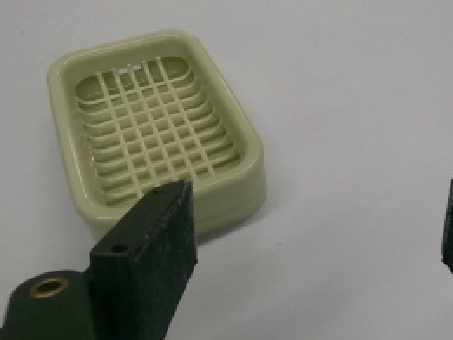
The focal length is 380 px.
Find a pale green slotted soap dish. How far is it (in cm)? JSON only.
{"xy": [155, 129], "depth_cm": 19.7}
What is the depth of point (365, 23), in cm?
29.3
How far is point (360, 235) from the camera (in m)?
0.184
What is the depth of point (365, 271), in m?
0.172
